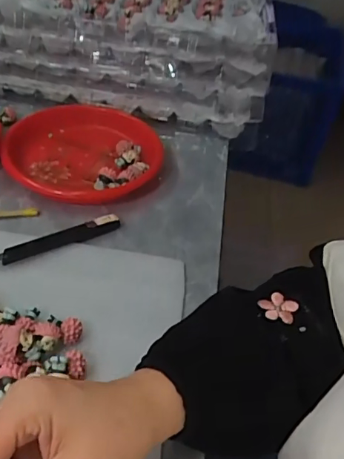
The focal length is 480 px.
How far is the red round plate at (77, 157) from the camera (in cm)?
56.1
